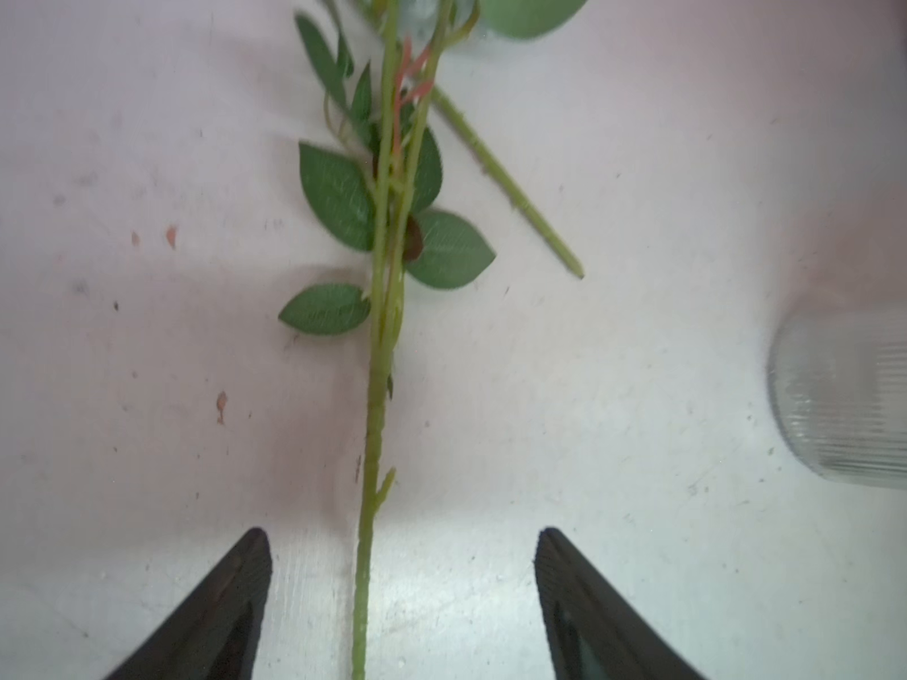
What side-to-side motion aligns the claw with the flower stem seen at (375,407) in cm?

0.9 cm left

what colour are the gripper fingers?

They're black.

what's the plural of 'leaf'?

Leaves

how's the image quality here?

Slightly soft and hazy

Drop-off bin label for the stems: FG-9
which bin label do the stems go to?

FG-9

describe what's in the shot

Green leafy stems lie on a worn, speckled white surface, with a clear ribbed glass-like object at the right and two dark gripper fingers at the bottom edge.

